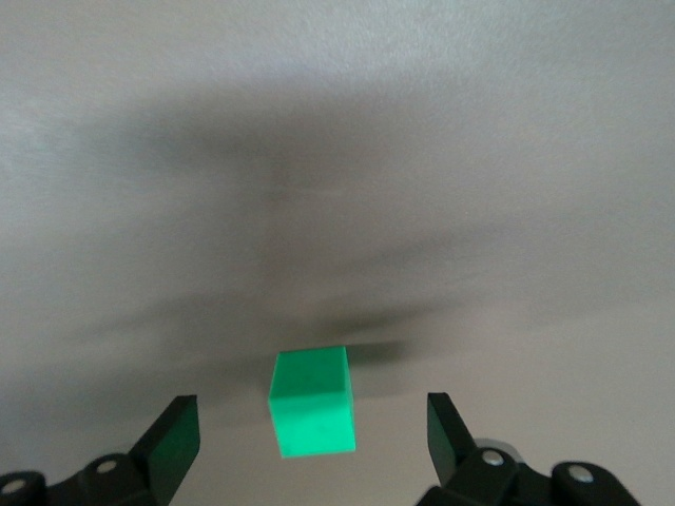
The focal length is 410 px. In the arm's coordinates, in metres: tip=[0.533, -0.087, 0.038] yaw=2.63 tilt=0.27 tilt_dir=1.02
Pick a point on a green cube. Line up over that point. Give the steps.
Green cube: at (310, 392)
Spot straight below the gripper: (318, 341)
Error right in the picture ≈ -0.002 m
Error up in the picture ≈ -0.005 m
Picture right, in the arm's axes = (cos(yaw), sin(yaw)) = (cos(2.63), sin(2.63)) = (-0.872, 0.490)
Picture up, in the arm's axes = (-sin(yaw), cos(yaw)) = (-0.490, -0.872)
Move = error right × picture right + error up × picture up = -0.002 × (-0.872, 0.490) + (-0.005) × (-0.490, -0.872) = (0.004, 0.003) m
Goal = tip + move = (0.533, -0.087) + (0.004, 0.003) = (0.537, -0.084) m
Distance to move = √(0.004² + 0.003²) = 0.005 m
Lined up to begin with (within 0.02 m)? 0.005 < 0.02, so yes
